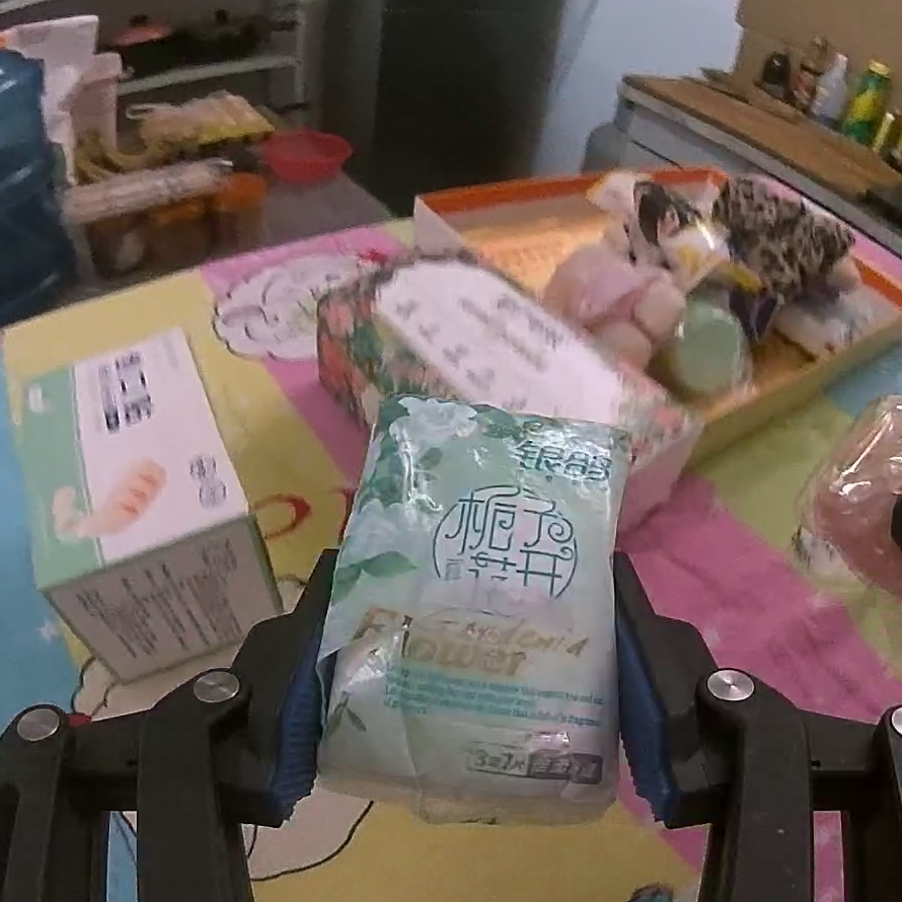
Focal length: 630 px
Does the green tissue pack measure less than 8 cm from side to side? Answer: Yes
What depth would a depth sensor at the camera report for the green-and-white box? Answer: 15.6 cm
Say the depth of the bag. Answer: 11.8 cm
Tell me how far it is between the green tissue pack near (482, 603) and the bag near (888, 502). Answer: 9.4 cm
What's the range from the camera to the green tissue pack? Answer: 9.7 cm
